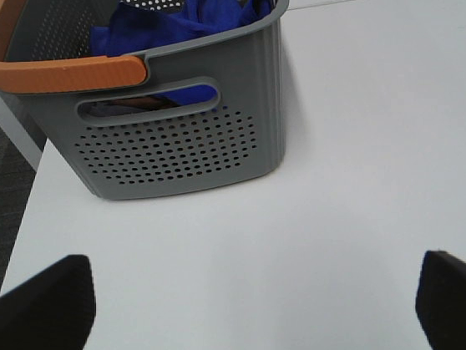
**Question:** Would a person carrying the grey perforated basket at 182,145 over to the orange handle at 69,73 have to move it toward the right or the left side of the photo?
**Answer:** left

**Question:** Imagine the robot picked up the orange handle at 69,73 and placed it at the royal-blue towel at 170,21. Would it have moved the object closer to the camera or farther from the camera?
**Answer:** farther

**Question:** For the orange handle at 69,73, the stationary target, which direction must the royal-blue towel at 170,21 be moved horizontally in the image?
**Answer:** left

